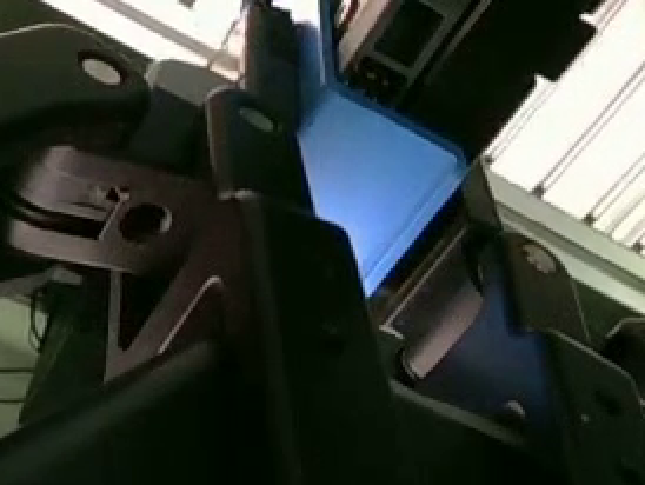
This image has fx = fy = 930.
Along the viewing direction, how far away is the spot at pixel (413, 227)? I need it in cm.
13.6 cm
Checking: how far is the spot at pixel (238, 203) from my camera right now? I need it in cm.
9.5 cm
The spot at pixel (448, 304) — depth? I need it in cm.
13.0 cm
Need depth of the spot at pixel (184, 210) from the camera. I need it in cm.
11.0 cm
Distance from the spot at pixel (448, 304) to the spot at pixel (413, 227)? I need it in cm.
1.3 cm
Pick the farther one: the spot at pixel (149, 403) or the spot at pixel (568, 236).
the spot at pixel (568, 236)
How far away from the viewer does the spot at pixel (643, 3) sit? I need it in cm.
49.8 cm
